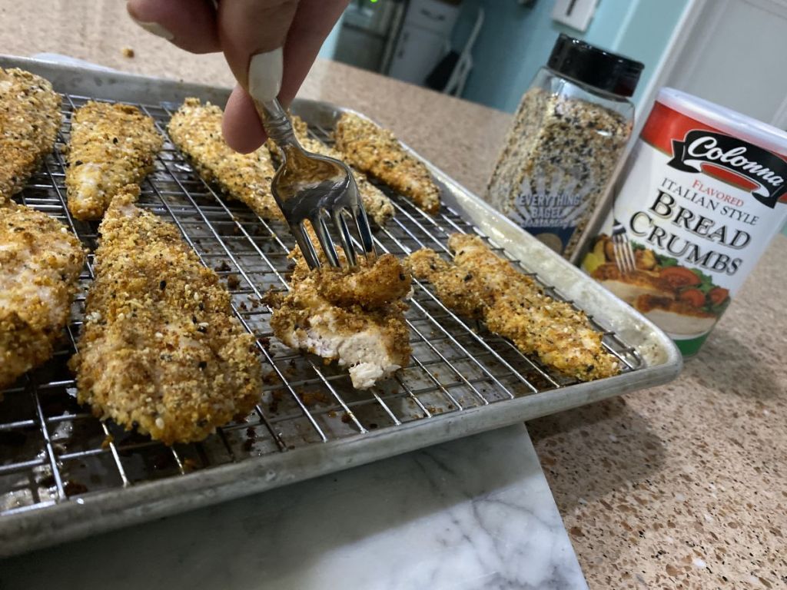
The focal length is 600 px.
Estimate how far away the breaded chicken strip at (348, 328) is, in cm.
26.7
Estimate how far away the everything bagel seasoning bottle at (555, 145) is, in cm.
40.0
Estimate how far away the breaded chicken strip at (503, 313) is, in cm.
32.1
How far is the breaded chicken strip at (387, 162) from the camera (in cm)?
46.1
